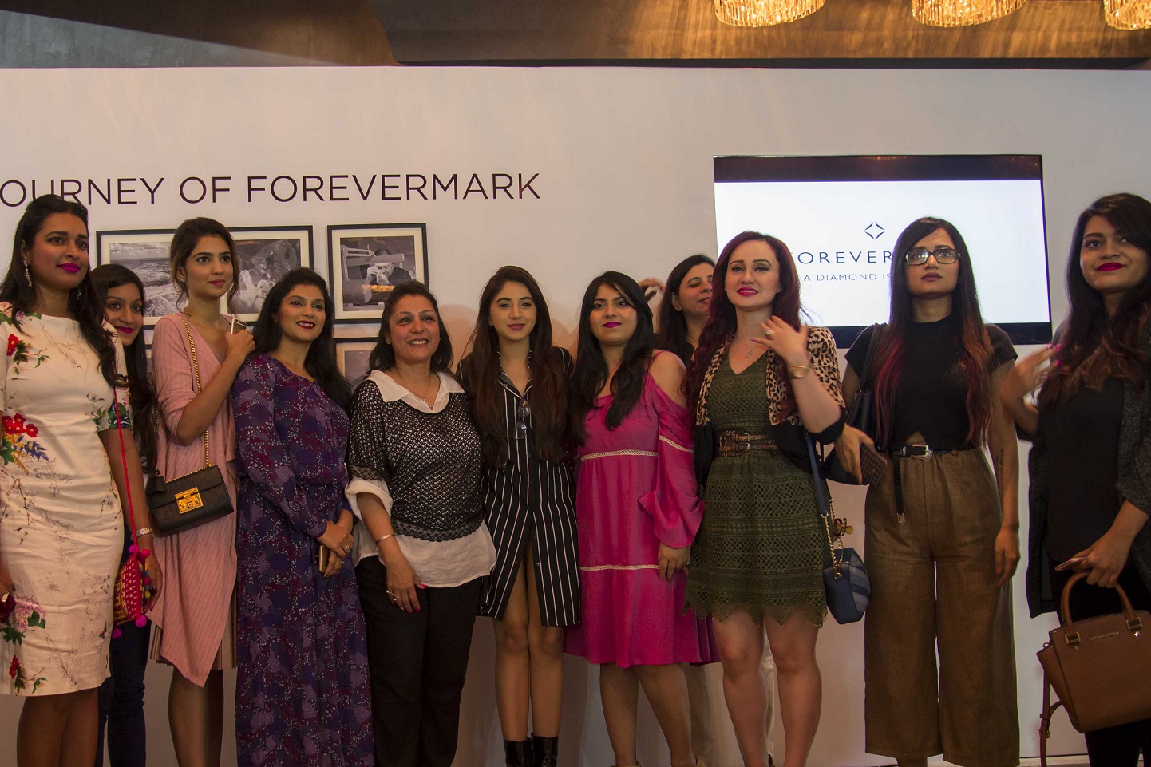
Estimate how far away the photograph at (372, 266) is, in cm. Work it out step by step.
Endpoints: (329, 274), (427, 274)
Actual span ≈ 34.5 cm
Apparent span = 427 - 329 = 98 px
Focal length ≈ 1150 px
Depth = focal length * actual span / apparent span = 1150 * 34.5 / 98 = 404.8 cm
